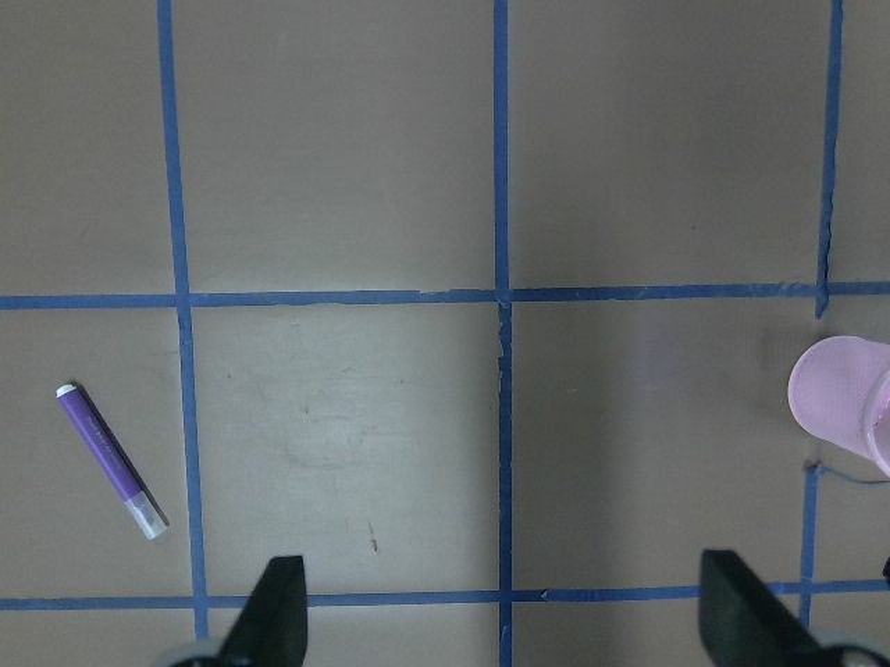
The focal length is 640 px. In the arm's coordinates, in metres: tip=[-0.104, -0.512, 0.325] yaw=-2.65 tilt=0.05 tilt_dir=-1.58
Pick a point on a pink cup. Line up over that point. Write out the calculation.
Pink cup: pixel (839, 385)
Spot straight below the gripper: (458, 380)
Offset right in the image: about 0.255 m
Offset up in the image: about -0.001 m
Image right, in the arm's axes = (cos(yaw), sin(yaw)) = (cos(-2.65), sin(-2.65)) = (-0.882, -0.472)
Image up, in the arm's axes = (-sin(yaw), cos(yaw)) = (0.472, -0.882)
Move = offset right * image right + offset up * image up = 0.255 * (-0.882, -0.472) + (-0.001) * (0.472, -0.882) = (-0.225, -0.119) m
Target = tip + move = (-0.104, -0.512) + (-0.225, -0.119) = (-0.329, -0.631) m
Distance to move = sqrt((-0.225)^2 + (-0.119)^2) = 0.255 m
Lined up before the move (within 0.02 m)? 0.255 >= 0.02, so no
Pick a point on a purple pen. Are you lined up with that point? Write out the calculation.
Purple pen: pixel (78, 409)
Spot straight below the gripper: (458, 380)
Offset right in the image: about -0.286 m
Offset up in the image: about -0.013 m
Image right, in the arm's axes = (cos(yaw), sin(yaw)) = (cos(-2.65), sin(-2.65)) = (-0.882, -0.472)
Image up, in the arm's axes = (-sin(yaw), cos(yaw)) = (0.472, -0.882)
Move = offset right * image right + offset up * image up = -0.286 * (-0.882, -0.472) + (-0.013) * (0.472, -0.882) = (0.246, 0.146) m
Target = tip + move = (-0.104, -0.512) + (0.246, 0.146) = (0.142, -0.366) m
Distance to move = sqrt(0.246^2 + 0.146^2) = 0.286 m
Lined up (within 0.02 m)? 0.286 >= 0.02, so no
